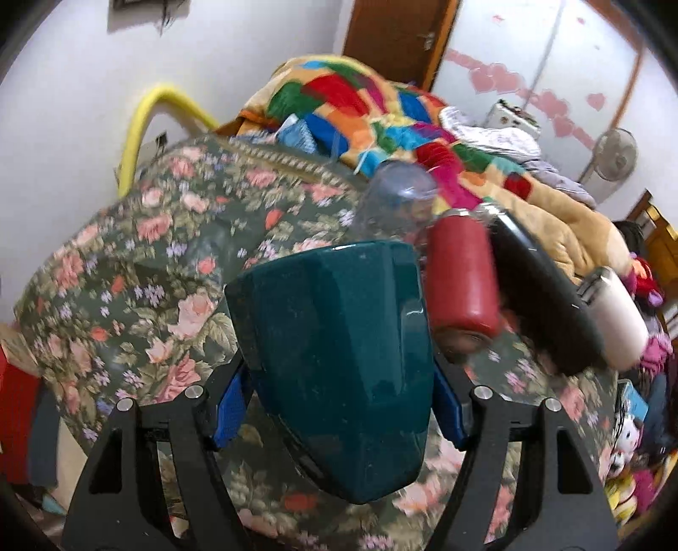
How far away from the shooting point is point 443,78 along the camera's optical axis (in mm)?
1445

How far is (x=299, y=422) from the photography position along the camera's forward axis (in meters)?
0.071

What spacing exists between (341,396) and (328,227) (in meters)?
0.214

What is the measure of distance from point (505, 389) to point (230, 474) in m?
0.234

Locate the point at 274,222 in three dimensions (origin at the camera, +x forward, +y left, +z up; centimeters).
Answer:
(26.2, 6.7, 5.2)

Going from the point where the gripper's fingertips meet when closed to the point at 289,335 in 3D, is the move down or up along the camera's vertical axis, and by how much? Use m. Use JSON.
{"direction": "up", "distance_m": 0.018}

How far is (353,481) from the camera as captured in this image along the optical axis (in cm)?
6.8

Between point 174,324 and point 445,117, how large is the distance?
3.276ft

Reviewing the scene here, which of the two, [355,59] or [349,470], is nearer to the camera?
[349,470]

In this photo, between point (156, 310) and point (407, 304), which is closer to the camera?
point (407, 304)

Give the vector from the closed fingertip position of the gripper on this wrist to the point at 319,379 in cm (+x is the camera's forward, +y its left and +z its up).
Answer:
(-6.2, 0.5, 0.5)

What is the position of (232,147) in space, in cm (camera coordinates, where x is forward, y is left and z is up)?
(50.0, 24.0, 28.2)

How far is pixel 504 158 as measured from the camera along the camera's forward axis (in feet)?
2.001

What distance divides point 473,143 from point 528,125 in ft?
3.511

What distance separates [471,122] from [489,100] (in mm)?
1145

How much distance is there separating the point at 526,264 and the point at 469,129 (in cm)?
80.5

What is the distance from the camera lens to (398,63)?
74.49 inches

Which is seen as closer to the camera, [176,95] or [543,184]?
[543,184]

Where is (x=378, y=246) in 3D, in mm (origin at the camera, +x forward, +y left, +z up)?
(72, -11, 8)

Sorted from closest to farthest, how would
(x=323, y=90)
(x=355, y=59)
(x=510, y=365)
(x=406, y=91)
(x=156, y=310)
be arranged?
(x=510, y=365), (x=156, y=310), (x=323, y=90), (x=406, y=91), (x=355, y=59)

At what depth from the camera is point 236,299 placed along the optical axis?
0.080 m

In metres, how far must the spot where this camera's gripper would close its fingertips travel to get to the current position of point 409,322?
0.062

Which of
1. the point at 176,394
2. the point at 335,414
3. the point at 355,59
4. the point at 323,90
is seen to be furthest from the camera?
the point at 355,59

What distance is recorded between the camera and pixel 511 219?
22.0cm

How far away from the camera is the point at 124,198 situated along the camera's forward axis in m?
0.302

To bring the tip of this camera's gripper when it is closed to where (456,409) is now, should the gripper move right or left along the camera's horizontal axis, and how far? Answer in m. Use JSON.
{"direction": "right", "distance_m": 0.038}

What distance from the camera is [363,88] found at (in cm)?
59.7
